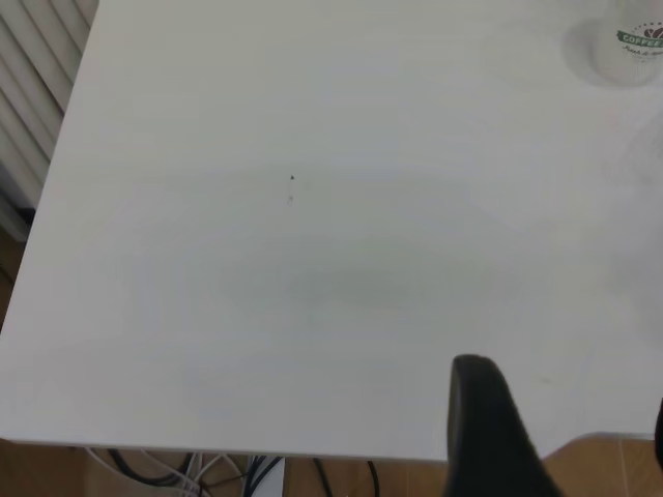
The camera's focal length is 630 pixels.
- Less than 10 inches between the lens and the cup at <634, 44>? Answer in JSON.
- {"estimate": false}
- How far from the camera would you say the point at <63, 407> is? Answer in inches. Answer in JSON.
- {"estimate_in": 18.9}
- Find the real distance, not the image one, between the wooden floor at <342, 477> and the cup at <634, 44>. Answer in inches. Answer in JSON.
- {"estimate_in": 38.4}
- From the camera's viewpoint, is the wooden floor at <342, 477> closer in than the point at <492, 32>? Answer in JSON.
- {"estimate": false}
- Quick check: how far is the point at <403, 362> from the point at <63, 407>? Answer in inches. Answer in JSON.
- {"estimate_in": 10.1}
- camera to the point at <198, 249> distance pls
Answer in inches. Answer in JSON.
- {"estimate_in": 20.9}
